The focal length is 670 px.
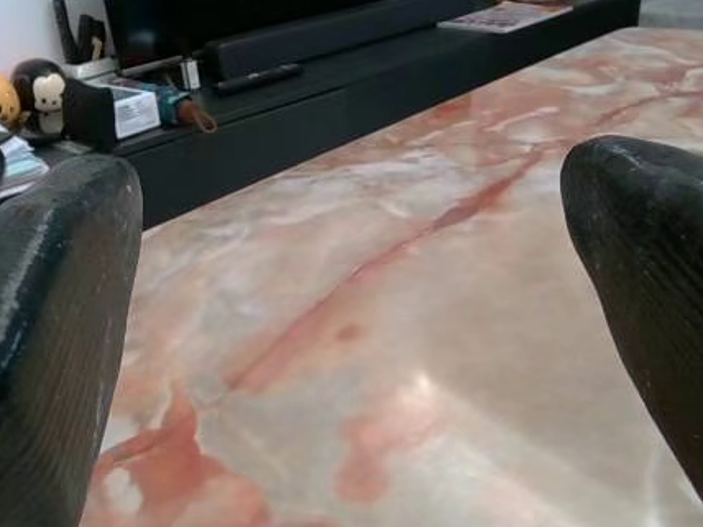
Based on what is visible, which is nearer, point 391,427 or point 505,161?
point 391,427

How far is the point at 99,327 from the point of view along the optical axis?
0.075 m

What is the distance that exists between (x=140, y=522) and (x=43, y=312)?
0.614 ft

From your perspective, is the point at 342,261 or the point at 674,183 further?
the point at 342,261

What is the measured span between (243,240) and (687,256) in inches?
13.35

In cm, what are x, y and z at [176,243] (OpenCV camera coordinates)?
(-10.9, -1.3, 40.0)

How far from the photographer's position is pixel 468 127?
532mm

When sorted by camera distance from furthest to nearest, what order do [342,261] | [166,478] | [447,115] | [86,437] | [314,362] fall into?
1. [447,115]
2. [342,261]
3. [314,362]
4. [166,478]
5. [86,437]

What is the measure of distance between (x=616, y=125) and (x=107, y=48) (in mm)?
1105

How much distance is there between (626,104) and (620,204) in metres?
0.507

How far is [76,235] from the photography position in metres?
0.067

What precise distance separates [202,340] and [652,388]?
249 millimetres

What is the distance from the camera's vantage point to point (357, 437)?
0.248 meters

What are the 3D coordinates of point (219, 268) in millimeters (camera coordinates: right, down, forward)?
(-76, 2, 369)

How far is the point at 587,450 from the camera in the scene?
0.235 meters

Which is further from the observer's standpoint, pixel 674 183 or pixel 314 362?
pixel 314 362

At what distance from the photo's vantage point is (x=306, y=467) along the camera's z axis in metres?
0.238

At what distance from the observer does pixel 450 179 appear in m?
0.444

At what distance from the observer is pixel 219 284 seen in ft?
1.155

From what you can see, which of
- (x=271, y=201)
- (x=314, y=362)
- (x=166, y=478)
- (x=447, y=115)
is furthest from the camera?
(x=447, y=115)

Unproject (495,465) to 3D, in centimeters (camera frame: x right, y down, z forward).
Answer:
(4.7, 6.7, 23.2)

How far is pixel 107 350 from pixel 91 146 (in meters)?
1.048

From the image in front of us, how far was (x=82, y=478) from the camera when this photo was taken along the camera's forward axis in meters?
0.073
